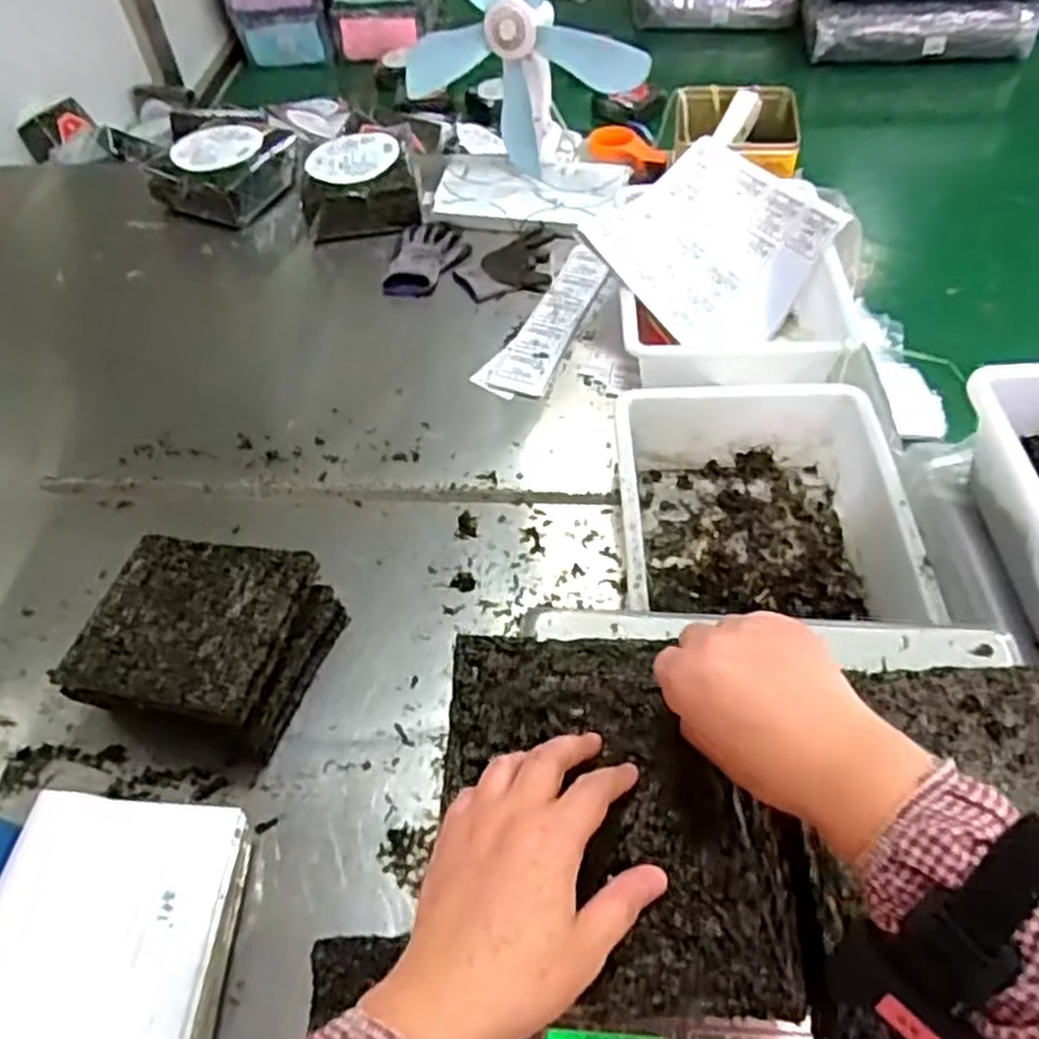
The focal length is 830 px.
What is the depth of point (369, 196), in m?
1.34
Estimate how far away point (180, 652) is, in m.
0.79
